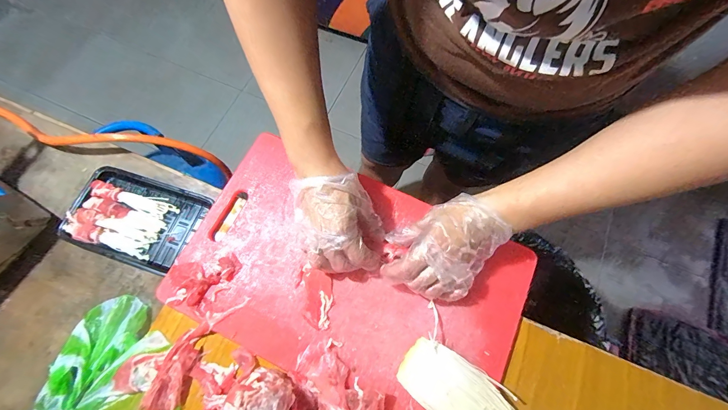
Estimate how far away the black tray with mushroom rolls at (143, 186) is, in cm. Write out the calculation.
Endpoints: (76, 196), (190, 236)
Actual size ≈ 19.8 cm
Size in pixels = √((190 - 76)² + (236 - 196)²) = 121 px
Focal length ≈ 330 px
Depth = focal length · actual size / size in pixels = 330 · 19.8 / 121 = 54.0 cm
